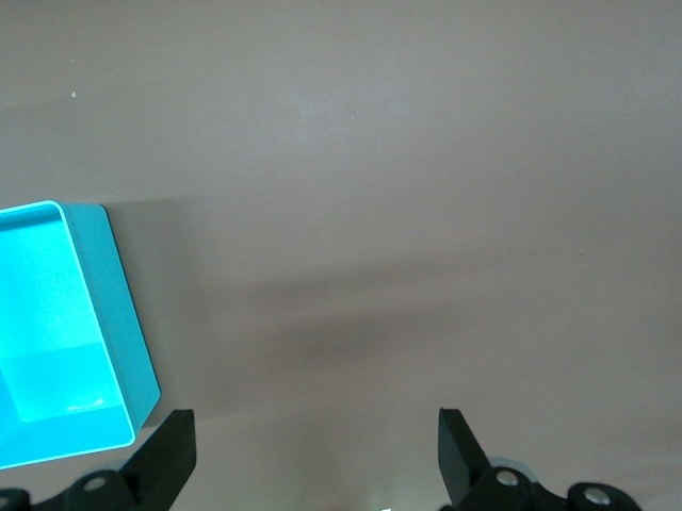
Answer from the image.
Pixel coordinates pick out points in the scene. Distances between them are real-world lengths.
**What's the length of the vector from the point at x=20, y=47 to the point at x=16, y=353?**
43 cm.

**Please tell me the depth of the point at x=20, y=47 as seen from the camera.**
52 cm.

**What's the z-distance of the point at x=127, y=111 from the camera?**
54 cm.

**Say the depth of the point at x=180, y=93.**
54 cm.

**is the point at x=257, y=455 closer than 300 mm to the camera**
Nope.

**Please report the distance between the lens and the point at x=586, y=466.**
65 cm.

